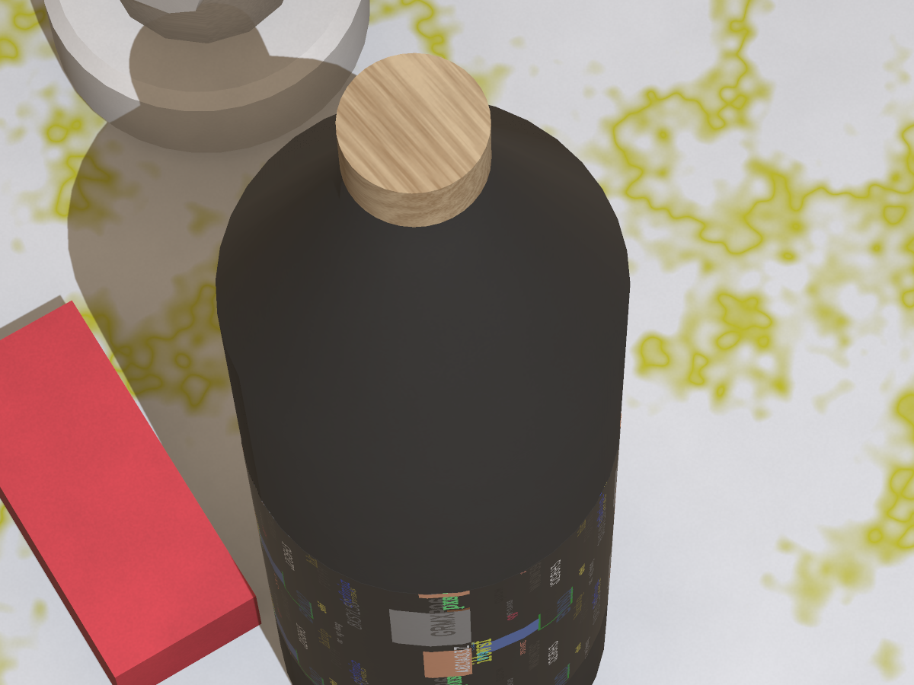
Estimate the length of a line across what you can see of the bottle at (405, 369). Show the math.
Physical size ≈ 8.5 cm
Edges: (228, 369), (624, 369)
Size in the image = 624 - 228 = 396 px
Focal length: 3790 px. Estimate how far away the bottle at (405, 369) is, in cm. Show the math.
Depth = focal length · physical size / size in the image = 3790 · 8.5 / 396 = 81.4 cm
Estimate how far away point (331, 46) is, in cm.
104.9
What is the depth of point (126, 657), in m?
0.99
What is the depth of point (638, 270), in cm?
105.7
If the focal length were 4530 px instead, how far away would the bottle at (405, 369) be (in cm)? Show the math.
Depth = focal length · physical size / size in the image = 4530 · 8.5 / 396 = 97.2 cm
